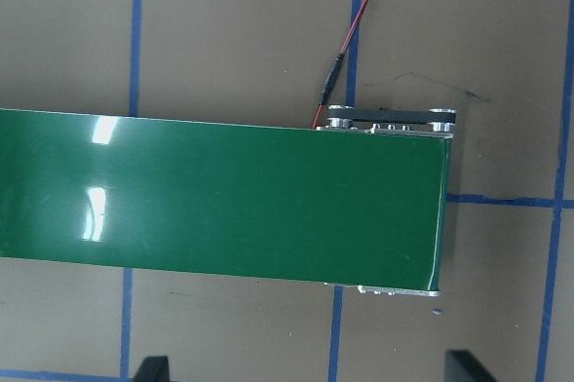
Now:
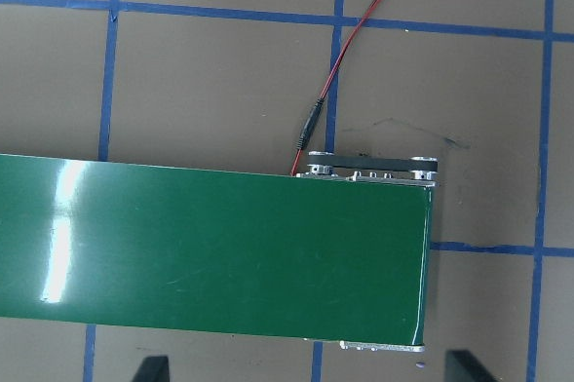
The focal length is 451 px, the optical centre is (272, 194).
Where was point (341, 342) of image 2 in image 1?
[359, 287]
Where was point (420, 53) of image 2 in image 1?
[442, 4]
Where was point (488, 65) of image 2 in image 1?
[513, 16]
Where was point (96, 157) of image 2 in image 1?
[127, 113]
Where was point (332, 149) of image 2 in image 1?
[353, 103]
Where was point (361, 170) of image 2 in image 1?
[380, 122]
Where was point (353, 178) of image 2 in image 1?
[371, 131]
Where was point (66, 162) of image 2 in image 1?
[99, 118]
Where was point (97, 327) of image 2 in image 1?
[134, 273]
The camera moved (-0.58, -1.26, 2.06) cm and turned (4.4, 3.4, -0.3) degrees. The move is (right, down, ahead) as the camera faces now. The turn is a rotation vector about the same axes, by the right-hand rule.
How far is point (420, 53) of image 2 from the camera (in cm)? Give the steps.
Same point in image 1: (442, 4)
Lens distortion: small
Without the rotation = (442, 4) rotated by (-4.4, -3.4, 0.3) degrees = (409, 48)
Disparity in x = 409 - 420 = -11 px
Pixels from centre = 409 - 272 = 137 px
Depth = (focal length * move right - pixels from centre * move ahead) / disparity = (451 * (-0.58) - 137 * 2.06) / (-11) = (-261.58 - 282.22) / (-11) = -543.8 / (-11) = 49.4 cm
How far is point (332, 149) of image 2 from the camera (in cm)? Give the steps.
Same point in image 1: (353, 103)
Lens distortion: small
Without the rotation = (353, 103) rotated by (-4.4, -3.4, 0.3) degrees = (325, 140)
Disparity in y = 140 - 149 = -9 px, too small to triangulate
Depth ≈ 49.2 cm
